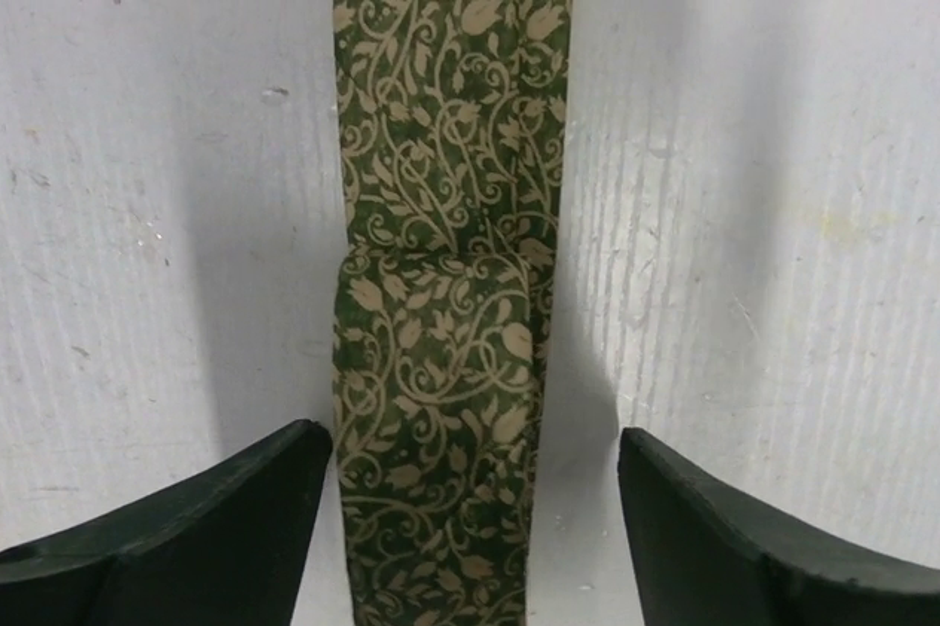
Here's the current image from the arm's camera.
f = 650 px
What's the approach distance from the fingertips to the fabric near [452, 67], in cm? 3.6 centimetres
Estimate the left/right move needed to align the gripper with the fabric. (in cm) left: 0.2 centimetres
